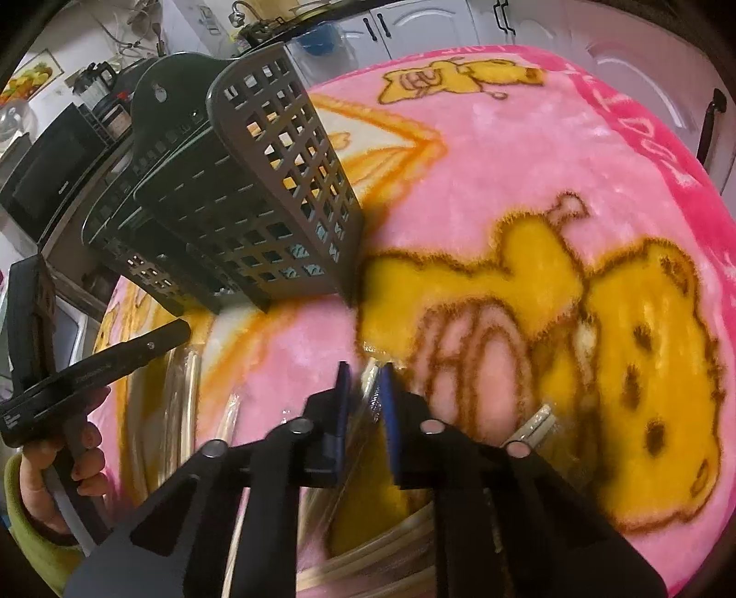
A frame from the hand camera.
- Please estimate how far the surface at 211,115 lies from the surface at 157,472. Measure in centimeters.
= 23.1
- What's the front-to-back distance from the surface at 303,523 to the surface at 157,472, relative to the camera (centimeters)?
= 4.3
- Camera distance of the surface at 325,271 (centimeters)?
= 13.1
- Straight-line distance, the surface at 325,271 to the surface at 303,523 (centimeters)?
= 12.2
